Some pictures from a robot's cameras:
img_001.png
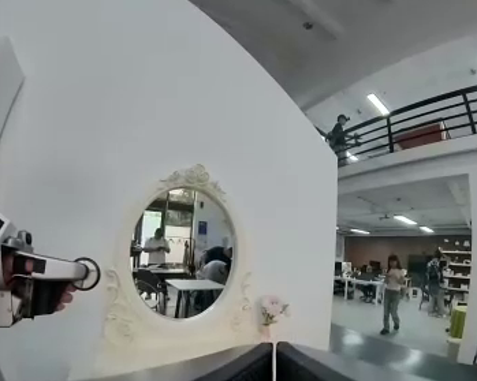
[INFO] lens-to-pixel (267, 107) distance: 1.22 m
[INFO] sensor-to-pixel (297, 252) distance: 1.11 m
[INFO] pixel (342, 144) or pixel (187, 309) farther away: pixel (342, 144)
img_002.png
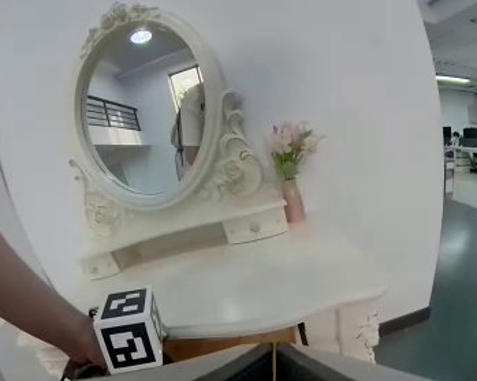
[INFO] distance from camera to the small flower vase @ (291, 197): 0.59 m
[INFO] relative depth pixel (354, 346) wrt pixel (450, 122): -3.32 m
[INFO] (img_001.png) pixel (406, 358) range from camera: 1.42 m
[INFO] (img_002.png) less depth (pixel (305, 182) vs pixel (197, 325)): pixel (197, 325)
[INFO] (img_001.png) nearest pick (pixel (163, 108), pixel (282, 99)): pixel (163, 108)
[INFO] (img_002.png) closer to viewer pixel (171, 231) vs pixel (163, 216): pixel (171, 231)
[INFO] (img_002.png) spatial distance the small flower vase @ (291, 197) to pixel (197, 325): 0.42 m
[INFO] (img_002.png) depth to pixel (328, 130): 0.59 m
